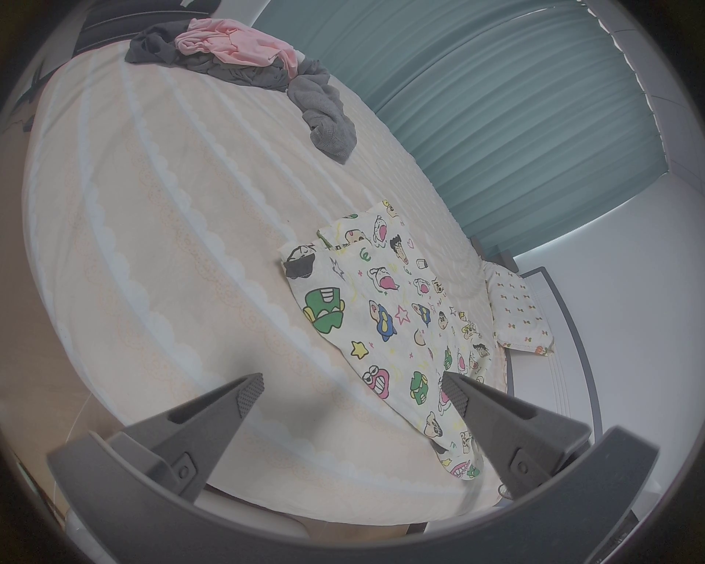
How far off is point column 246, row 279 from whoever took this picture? 15.6 centimeters.
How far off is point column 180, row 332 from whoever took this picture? 10.5 centimeters.
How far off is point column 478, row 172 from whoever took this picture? 116.0 centimeters.
